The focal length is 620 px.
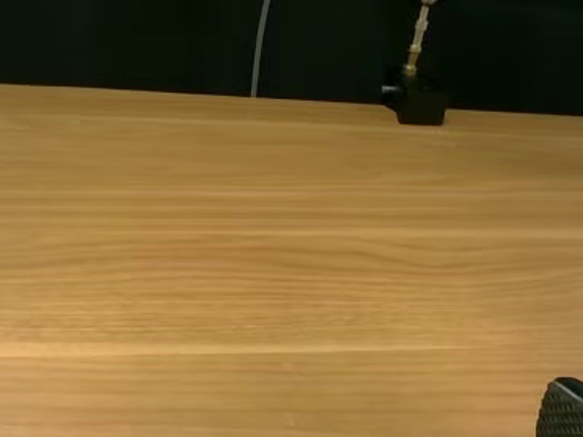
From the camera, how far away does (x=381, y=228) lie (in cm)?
43.7

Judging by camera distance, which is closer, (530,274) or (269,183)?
(530,274)

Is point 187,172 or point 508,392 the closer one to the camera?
point 508,392

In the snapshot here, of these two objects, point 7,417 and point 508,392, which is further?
point 508,392

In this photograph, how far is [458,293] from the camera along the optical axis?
0.39 m

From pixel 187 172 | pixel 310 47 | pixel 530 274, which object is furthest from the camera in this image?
pixel 310 47

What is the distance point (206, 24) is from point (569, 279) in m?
0.44

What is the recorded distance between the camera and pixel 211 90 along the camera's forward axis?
0.70 metres

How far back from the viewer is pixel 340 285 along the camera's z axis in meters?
0.38

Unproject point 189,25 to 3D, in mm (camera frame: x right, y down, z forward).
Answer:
(-112, -211, 658)

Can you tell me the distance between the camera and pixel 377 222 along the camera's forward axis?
44.3cm

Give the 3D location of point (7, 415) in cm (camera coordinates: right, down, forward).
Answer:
(-12.3, 8.5, 25.7)

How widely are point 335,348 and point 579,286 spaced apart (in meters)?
0.18

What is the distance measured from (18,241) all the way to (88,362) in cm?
11.1

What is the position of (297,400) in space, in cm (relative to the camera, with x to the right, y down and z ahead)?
(0.2, 8.5, 29.3)

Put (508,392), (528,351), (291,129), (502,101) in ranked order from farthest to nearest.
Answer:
(502,101) > (291,129) > (528,351) > (508,392)

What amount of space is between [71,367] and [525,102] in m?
0.69

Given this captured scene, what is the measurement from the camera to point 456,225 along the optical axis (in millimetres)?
458

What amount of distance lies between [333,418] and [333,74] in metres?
0.51

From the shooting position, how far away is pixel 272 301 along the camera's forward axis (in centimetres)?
35.3

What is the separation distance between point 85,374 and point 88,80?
46.3 centimetres

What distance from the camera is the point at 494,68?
76.8cm

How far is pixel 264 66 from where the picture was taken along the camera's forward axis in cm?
70.1
